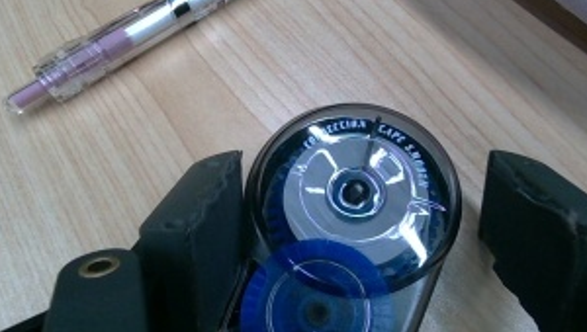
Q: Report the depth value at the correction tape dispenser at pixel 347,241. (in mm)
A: I'd say 82 mm.
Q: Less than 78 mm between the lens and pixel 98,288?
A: yes
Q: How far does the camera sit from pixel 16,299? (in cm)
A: It's 10.7 cm away.
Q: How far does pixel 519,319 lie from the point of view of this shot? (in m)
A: It's roughly 0.094 m from the lens.
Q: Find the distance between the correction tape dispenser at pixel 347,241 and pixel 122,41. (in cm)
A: Around 9.5 cm.
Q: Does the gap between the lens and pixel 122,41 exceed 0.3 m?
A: no
